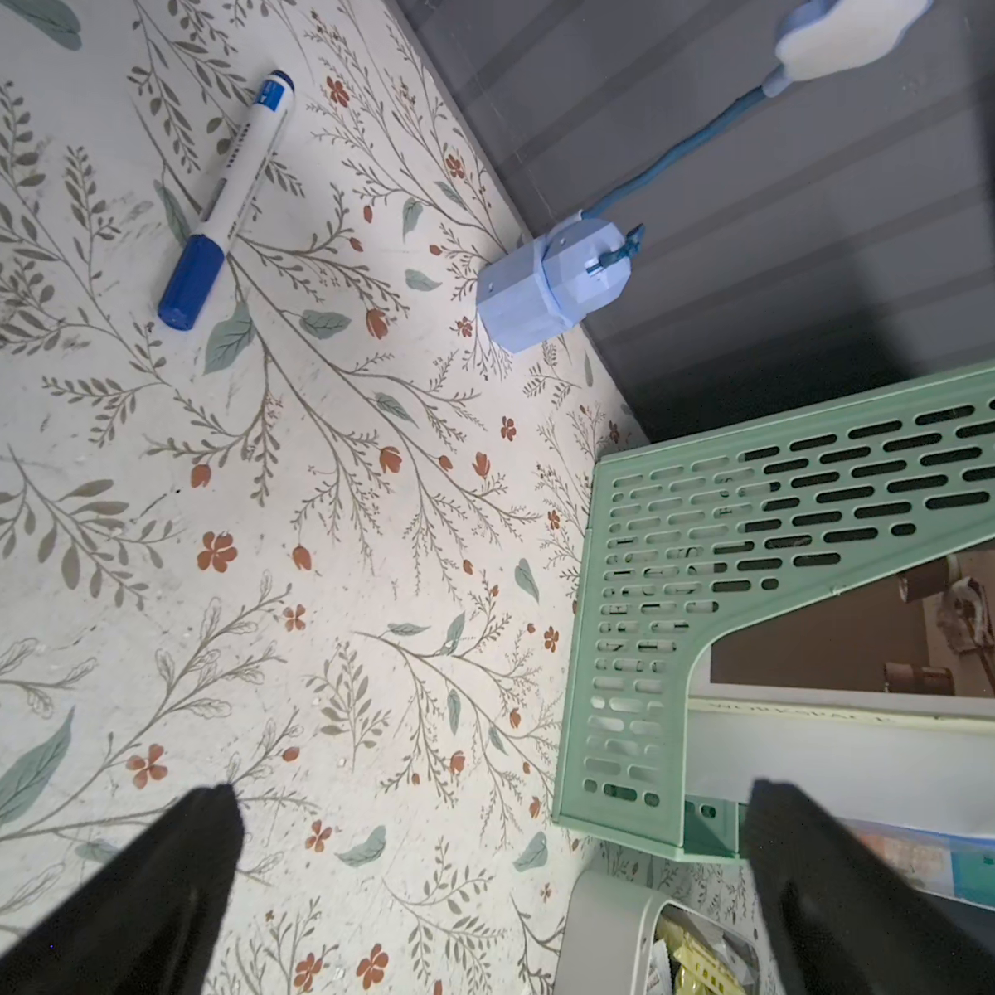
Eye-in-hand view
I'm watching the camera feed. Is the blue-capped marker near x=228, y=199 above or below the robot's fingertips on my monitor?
In the photo, the blue-capped marker near x=228, y=199 is above the robot's fingertips.
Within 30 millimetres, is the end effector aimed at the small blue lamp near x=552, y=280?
no
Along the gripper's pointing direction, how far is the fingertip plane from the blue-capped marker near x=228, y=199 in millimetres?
216 millimetres.
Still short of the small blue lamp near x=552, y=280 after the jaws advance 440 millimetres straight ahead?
no
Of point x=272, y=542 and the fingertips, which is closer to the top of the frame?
Point x=272, y=542 is nearer the top of the frame than the fingertips.
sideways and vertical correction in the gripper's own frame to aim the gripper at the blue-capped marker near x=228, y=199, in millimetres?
Move 114 millimetres to the left and 87 millimetres up.
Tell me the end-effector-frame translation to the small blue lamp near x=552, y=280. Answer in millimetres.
The fingertips will meet the small blue lamp near x=552, y=280 after a gripper-frame move of 43 millimetres to the right, 44 millimetres up and 307 millimetres forward.
